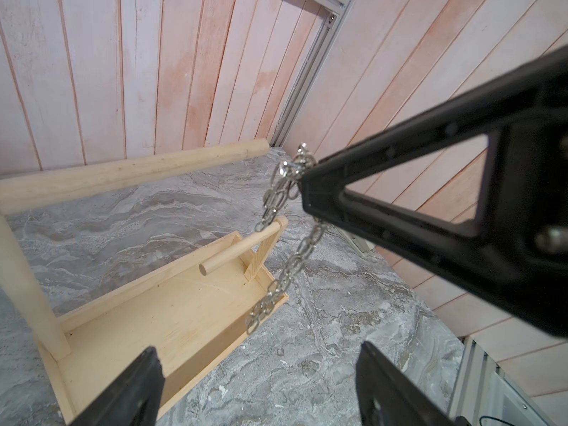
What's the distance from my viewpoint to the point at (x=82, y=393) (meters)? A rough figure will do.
0.24 meters
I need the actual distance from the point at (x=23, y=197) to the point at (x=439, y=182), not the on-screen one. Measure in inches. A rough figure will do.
27 inches
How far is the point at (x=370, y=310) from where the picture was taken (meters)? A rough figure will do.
0.52 meters
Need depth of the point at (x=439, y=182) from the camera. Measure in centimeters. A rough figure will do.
60 centimeters
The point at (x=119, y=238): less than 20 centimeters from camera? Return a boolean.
false
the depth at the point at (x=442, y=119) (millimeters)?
70 millimeters
